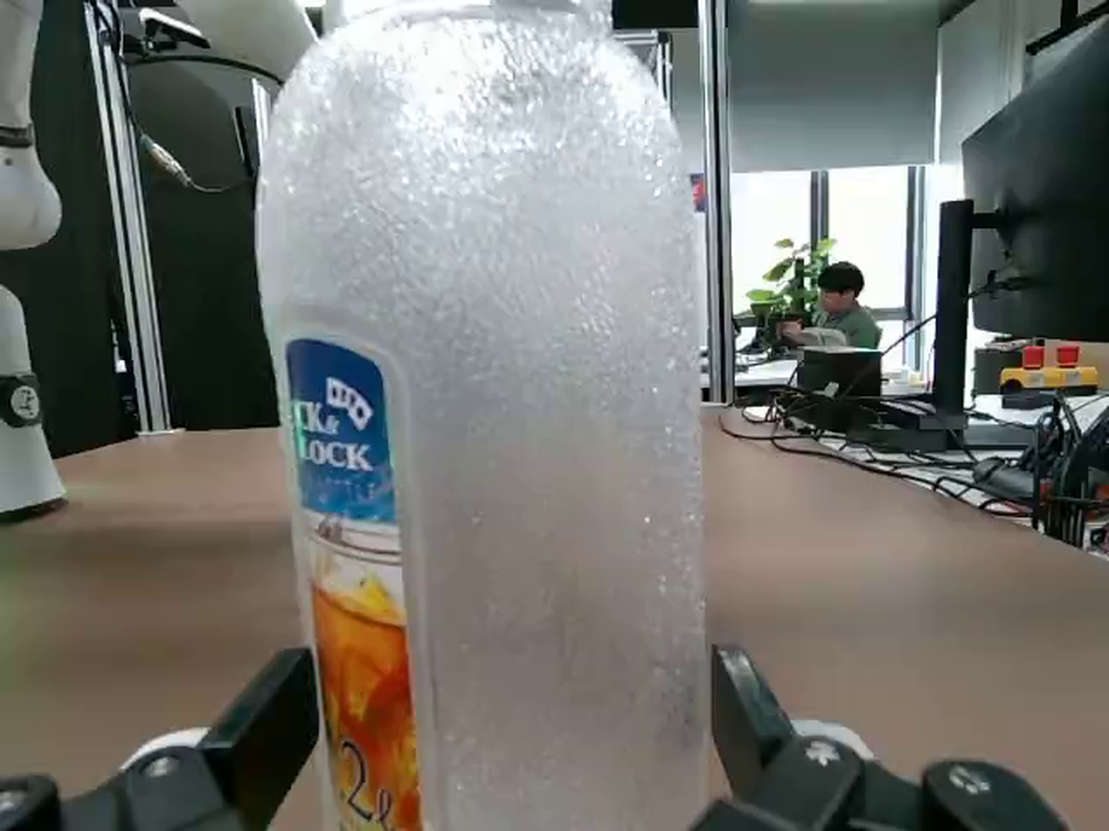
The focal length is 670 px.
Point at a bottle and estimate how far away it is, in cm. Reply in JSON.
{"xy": [475, 255], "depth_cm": 10.6}
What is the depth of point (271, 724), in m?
0.117
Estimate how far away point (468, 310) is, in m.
0.107
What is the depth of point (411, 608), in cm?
11.4
